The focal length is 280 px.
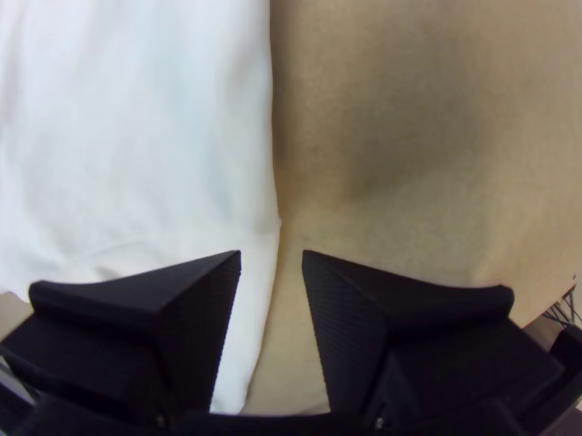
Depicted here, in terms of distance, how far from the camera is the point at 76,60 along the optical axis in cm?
10.0

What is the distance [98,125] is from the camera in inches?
4.60

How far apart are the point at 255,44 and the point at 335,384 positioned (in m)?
0.14

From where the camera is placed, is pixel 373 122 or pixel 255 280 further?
pixel 255 280

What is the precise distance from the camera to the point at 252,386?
21.1cm

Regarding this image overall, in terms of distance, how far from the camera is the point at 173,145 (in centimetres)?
12.5

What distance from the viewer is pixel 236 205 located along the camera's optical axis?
5.45 inches

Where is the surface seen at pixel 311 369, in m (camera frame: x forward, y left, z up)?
(0.200, -0.018, -0.123)

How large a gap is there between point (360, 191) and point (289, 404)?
0.22 metres

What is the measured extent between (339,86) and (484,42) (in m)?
0.10

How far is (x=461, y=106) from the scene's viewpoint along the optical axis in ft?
0.40

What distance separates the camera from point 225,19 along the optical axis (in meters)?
0.10

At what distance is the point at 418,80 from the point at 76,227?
220mm

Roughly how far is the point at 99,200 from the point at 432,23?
0.21m

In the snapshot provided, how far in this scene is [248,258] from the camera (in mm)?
151

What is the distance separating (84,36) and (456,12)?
0.21 metres

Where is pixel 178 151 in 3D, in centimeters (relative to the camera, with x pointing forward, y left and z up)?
(12.6, 5.5, 3.2)

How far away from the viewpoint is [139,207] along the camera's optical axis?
0.14 m

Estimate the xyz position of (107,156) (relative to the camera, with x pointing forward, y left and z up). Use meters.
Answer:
(0.124, 0.100, 0.031)

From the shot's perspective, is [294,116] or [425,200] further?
[425,200]

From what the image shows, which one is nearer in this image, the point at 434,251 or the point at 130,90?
the point at 130,90
